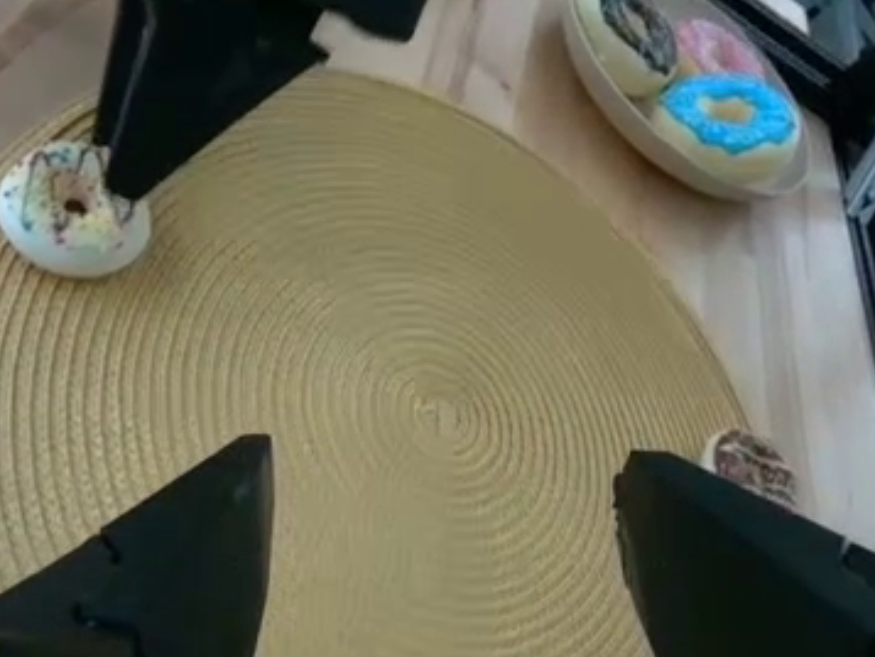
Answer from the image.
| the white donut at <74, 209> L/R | left |
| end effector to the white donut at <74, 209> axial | 6.4 in |
